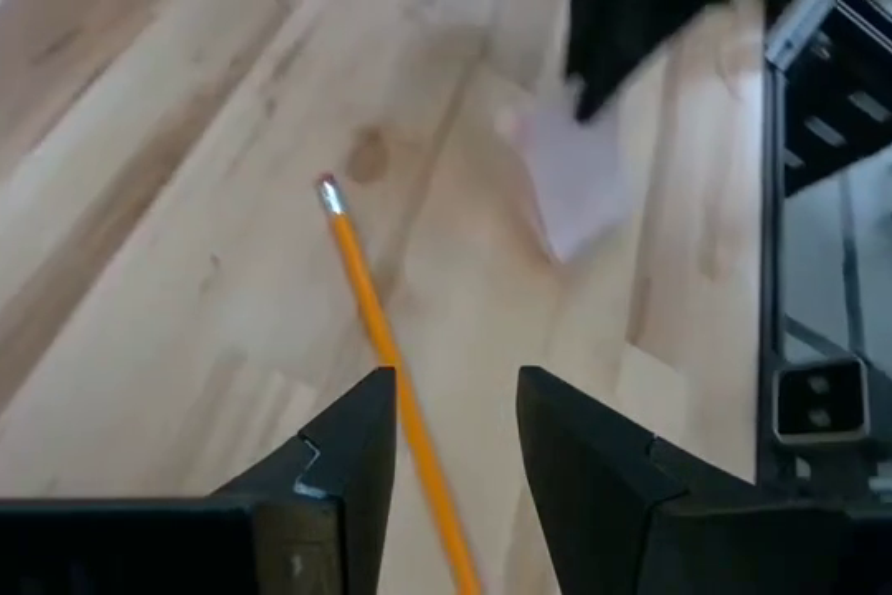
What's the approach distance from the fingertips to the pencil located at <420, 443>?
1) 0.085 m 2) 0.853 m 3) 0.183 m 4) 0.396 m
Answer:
1) 0.085 m
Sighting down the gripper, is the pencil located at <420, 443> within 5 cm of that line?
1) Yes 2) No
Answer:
2) No
